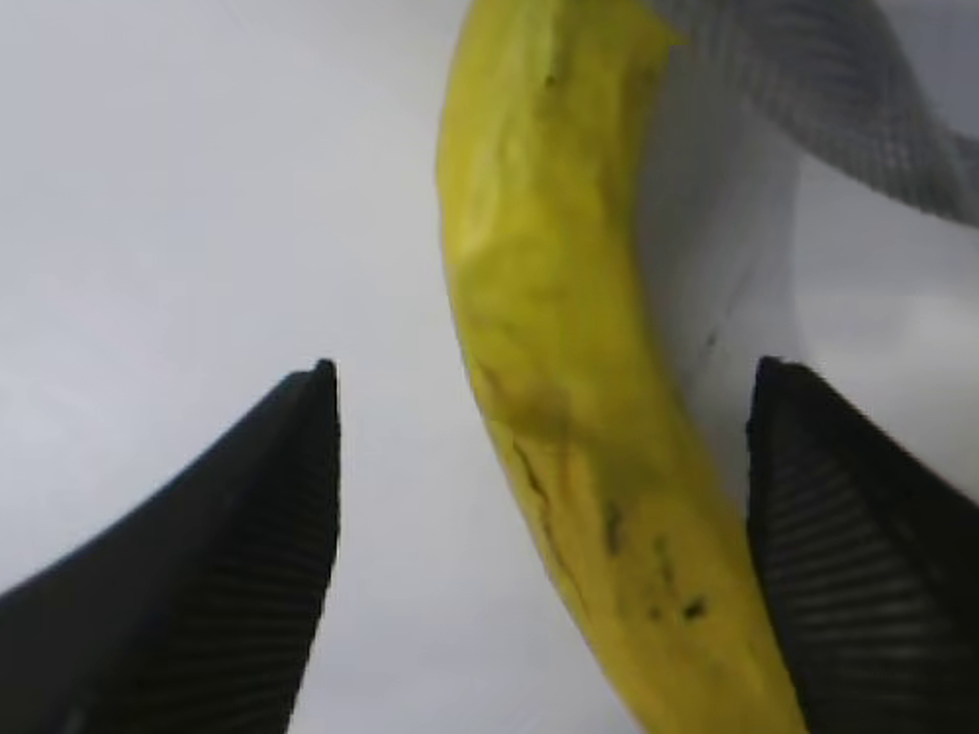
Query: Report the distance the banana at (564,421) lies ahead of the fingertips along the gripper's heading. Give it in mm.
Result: 19mm
